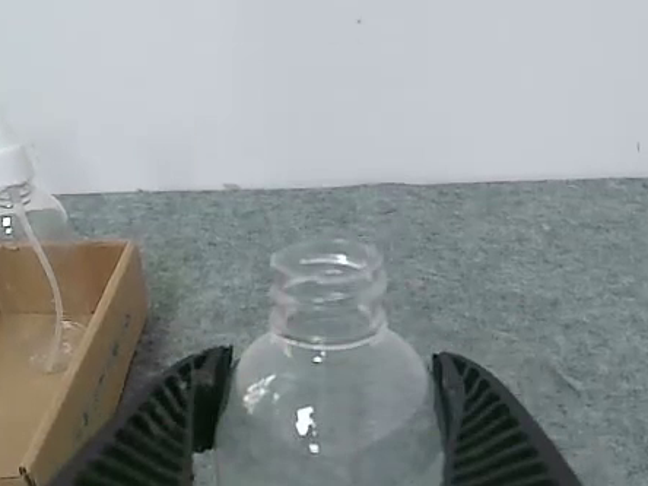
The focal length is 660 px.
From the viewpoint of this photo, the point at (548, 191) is 499mm away.
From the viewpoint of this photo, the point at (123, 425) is 102mm away.
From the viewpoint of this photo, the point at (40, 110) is 469mm away.
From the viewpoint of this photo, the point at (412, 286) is 408mm away.
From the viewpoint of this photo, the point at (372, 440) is 110mm away.
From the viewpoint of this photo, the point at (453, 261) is 427mm away.
